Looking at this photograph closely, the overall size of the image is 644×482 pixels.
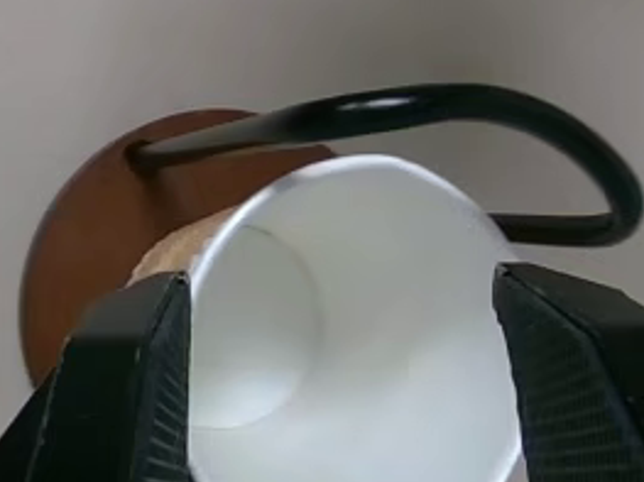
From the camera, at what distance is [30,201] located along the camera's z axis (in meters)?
0.241

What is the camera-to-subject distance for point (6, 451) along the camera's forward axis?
0.069 metres

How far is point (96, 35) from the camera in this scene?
0.804 ft

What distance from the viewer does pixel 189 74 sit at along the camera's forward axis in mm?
258

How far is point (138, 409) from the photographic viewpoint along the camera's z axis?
7.2 centimetres

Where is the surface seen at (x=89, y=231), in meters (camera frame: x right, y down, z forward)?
(-0.057, -0.002, 0.235)

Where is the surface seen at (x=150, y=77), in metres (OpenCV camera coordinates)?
(-0.046, -0.044, 0.253)

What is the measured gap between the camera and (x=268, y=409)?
0.231 meters

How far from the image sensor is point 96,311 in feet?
0.283

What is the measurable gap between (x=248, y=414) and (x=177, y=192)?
0.058 meters

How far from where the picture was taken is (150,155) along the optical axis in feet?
0.756

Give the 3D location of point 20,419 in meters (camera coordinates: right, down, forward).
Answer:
(-0.022, 0.013, 0.071)

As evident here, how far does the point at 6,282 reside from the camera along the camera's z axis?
0.239 meters
